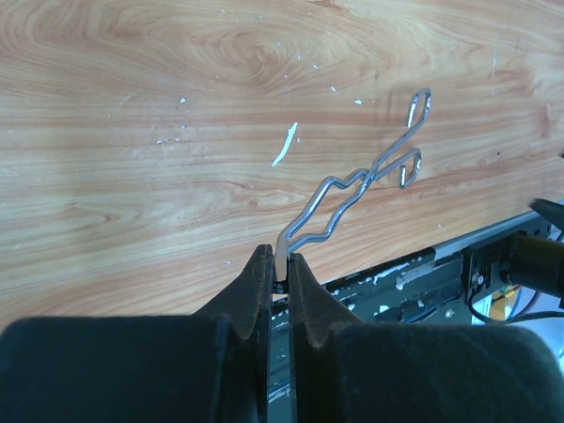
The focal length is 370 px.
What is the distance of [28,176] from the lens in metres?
0.17

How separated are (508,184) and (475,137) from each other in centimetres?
9.9

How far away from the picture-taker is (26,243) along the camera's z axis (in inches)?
6.87

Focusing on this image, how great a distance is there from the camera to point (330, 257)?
0.945 ft

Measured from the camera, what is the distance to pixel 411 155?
0.31m

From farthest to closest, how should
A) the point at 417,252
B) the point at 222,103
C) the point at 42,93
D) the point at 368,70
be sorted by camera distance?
the point at 417,252, the point at 368,70, the point at 222,103, the point at 42,93

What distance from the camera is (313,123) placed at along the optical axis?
0.836 feet

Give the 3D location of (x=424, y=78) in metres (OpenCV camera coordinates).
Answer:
(0.121, -0.113, 0.309)

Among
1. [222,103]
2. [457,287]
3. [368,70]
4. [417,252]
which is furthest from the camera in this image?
[457,287]

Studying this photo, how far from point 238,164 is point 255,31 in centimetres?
8.0

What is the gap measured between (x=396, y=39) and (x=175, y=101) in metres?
0.18

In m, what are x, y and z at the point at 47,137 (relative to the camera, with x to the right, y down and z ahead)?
(-0.110, -0.035, 0.171)

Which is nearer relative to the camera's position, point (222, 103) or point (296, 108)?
point (222, 103)

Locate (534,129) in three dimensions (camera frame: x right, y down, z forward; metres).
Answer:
(0.303, -0.099, 0.436)

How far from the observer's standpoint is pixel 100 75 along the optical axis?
0.585ft

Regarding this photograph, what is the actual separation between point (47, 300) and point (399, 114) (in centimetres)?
27.5

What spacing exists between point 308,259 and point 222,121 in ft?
0.40

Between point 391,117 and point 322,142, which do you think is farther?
point 391,117

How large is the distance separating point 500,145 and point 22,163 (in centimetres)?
43.2

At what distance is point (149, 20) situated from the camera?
18.6 cm

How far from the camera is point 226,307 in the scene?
0.284 ft

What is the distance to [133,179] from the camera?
19.6cm

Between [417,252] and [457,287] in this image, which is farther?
[457,287]
